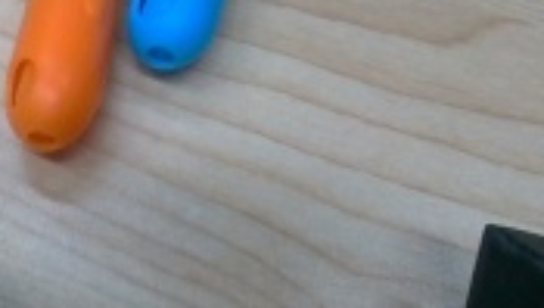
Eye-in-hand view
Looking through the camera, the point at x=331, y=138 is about 13 cm away.
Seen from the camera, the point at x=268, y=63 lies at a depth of 13 cm.
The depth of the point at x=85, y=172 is 11 cm.
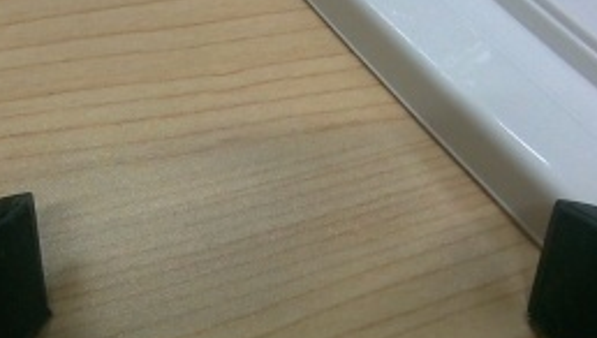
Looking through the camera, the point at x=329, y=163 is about 11 cm away.
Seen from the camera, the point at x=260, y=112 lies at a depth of 12 cm.
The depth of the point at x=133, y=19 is 13 cm.
